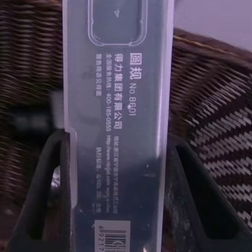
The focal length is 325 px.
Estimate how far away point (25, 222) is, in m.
0.10
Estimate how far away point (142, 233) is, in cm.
14.6
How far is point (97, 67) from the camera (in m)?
0.13
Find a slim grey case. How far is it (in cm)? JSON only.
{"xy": [115, 134], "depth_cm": 13.6}
